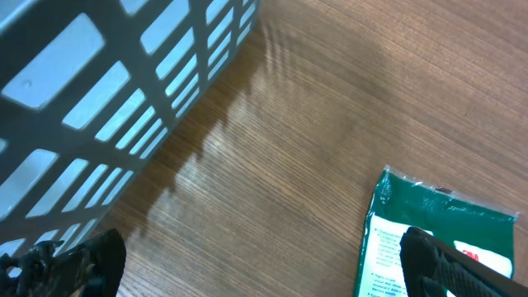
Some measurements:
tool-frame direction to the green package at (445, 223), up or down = down
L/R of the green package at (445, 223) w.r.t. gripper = right
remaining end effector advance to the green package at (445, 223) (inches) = 4.5
